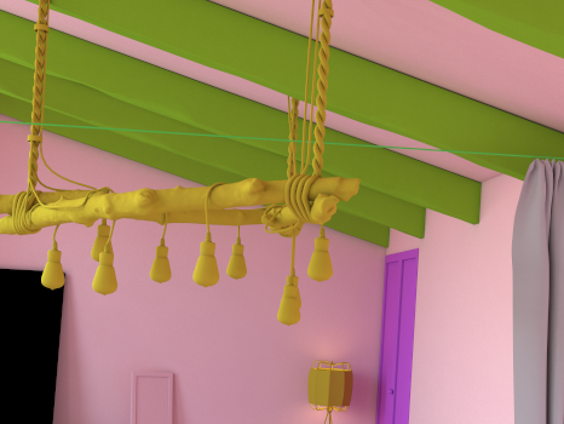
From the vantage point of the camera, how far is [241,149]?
9.03 m

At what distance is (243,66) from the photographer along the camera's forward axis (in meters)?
5.21

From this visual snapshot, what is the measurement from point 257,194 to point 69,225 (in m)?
6.91

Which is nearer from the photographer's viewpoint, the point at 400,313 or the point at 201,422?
the point at 400,313

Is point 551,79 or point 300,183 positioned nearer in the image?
point 300,183

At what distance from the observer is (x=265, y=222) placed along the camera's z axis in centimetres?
462

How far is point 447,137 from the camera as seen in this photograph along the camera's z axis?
5.26 meters

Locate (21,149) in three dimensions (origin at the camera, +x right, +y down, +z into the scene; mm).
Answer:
(-2514, -589, 10757)

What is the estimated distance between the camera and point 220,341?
10750mm

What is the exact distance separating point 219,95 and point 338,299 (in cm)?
413

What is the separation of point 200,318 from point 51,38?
425cm

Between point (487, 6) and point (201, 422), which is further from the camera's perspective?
point (201, 422)

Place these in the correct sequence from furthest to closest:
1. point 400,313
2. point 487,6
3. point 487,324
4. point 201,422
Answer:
point 201,422
point 400,313
point 487,324
point 487,6

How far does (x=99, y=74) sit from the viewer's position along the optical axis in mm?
7162

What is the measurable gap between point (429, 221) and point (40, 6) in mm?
4598

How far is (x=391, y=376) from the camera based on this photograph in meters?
10.2

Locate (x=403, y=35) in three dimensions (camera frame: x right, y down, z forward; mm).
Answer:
(527, -757, 4687)

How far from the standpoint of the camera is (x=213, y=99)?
7204mm

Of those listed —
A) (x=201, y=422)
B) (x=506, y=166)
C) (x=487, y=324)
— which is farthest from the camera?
(x=201, y=422)

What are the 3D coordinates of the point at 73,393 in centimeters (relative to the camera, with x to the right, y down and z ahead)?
(-204, 178, 1061)

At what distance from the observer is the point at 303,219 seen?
4.17m

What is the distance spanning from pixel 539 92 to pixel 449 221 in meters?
3.44

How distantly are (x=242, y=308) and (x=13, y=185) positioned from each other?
2.50 m
